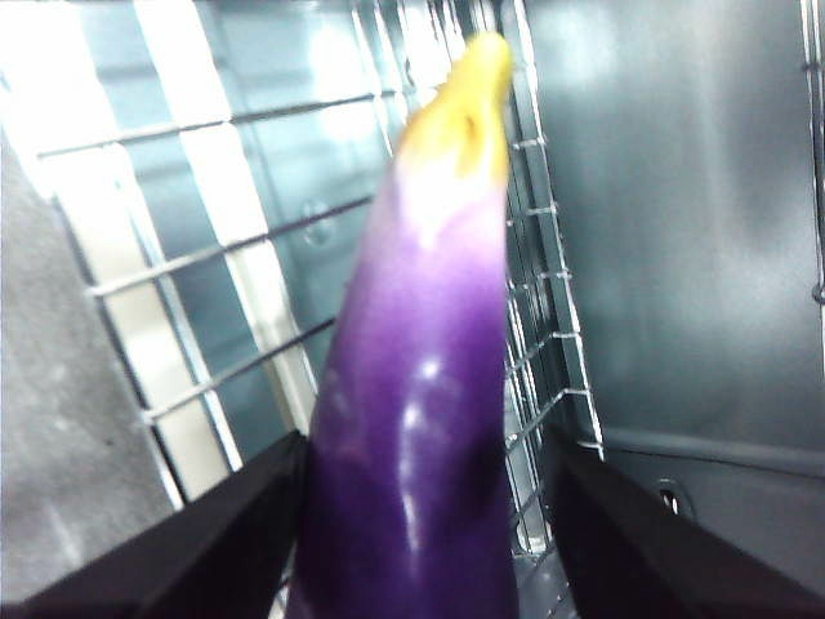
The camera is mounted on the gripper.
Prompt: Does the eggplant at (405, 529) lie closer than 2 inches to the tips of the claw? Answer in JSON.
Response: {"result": true}

